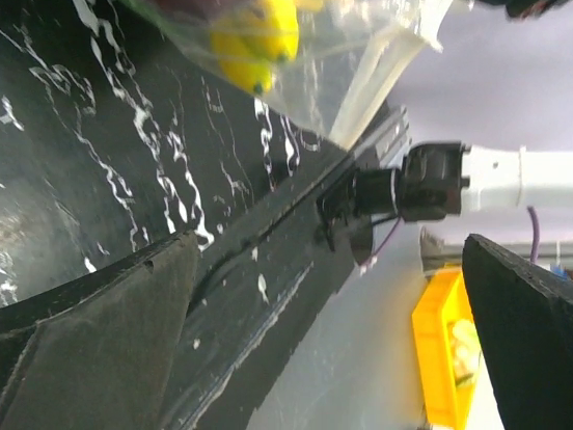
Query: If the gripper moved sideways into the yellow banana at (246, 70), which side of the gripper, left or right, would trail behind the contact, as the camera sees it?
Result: right
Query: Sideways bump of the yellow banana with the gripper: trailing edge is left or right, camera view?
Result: right
